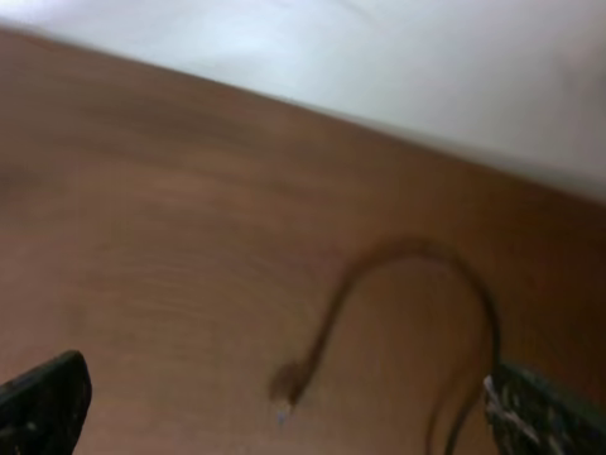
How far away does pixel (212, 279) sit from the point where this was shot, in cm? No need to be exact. 35 centimeters
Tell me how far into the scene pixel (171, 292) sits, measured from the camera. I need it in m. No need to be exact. 0.34 meters
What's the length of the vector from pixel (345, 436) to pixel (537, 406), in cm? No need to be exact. 29 centimeters
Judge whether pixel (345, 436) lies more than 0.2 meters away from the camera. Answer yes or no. yes
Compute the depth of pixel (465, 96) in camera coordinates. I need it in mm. 416 millimeters
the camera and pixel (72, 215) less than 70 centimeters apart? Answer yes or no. yes
